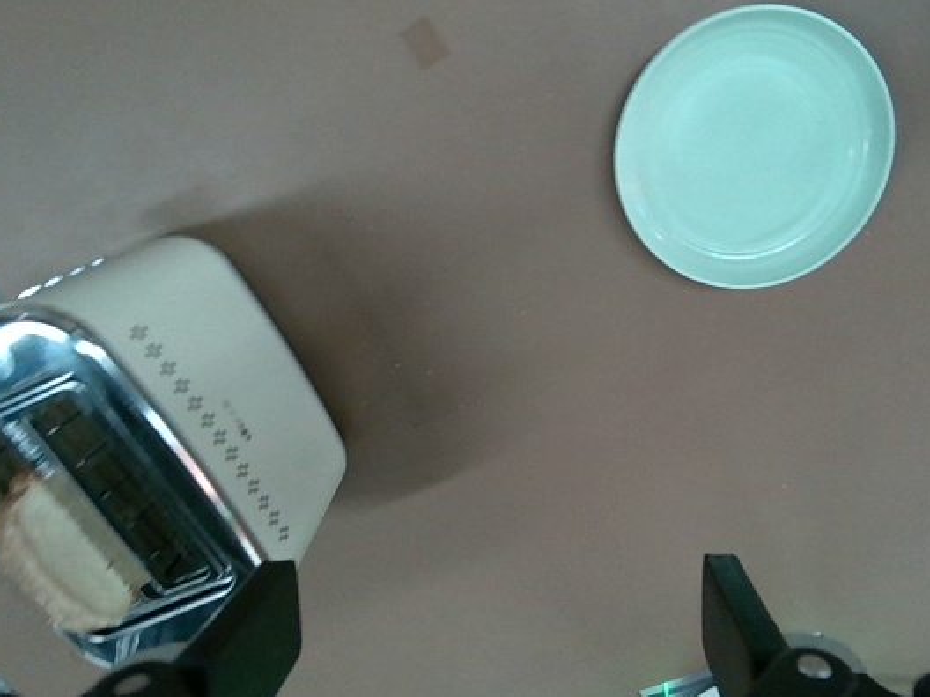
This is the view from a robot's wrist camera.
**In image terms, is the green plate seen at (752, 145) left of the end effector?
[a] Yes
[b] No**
b

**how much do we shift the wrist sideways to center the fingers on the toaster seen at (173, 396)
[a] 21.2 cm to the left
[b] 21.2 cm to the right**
a

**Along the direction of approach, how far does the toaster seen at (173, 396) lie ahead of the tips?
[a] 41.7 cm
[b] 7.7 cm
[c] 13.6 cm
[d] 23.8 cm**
d

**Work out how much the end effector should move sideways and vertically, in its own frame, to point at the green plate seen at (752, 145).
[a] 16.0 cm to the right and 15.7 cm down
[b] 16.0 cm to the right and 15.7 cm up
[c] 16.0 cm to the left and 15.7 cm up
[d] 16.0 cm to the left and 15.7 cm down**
b

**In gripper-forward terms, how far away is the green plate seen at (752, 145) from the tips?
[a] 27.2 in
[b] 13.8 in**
b

